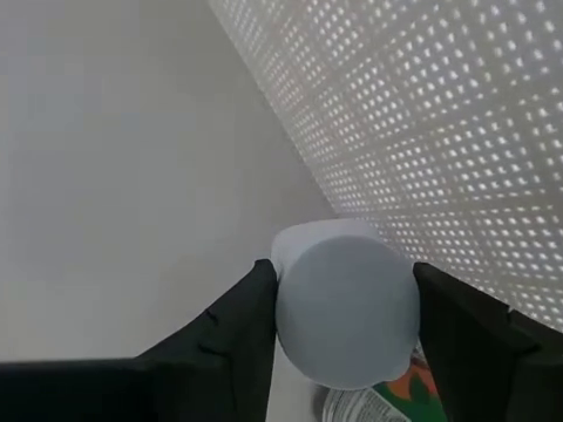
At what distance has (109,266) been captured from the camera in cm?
17.4

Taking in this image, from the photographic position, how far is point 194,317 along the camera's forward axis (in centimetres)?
18.1

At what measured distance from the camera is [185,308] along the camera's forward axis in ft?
0.591

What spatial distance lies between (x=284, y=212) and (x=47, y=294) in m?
0.108

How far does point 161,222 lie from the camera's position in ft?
0.580

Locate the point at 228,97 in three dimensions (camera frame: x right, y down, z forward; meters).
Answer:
(-0.024, -0.052, 0.178)

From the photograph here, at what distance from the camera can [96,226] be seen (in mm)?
173

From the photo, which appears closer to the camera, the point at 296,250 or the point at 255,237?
the point at 296,250

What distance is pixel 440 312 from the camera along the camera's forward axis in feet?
0.271

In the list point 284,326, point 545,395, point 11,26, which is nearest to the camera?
point 545,395

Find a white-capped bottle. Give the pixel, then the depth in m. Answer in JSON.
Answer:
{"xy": [346, 307], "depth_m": 0.095}

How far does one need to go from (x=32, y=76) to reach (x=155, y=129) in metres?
0.051

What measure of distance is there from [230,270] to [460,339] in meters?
0.124

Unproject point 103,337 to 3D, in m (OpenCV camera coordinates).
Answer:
(-0.078, 0.056, 0.175)

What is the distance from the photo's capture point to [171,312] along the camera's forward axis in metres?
0.179

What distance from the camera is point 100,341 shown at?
0.572ft

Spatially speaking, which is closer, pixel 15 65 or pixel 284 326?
pixel 284 326

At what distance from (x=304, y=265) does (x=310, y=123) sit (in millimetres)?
77
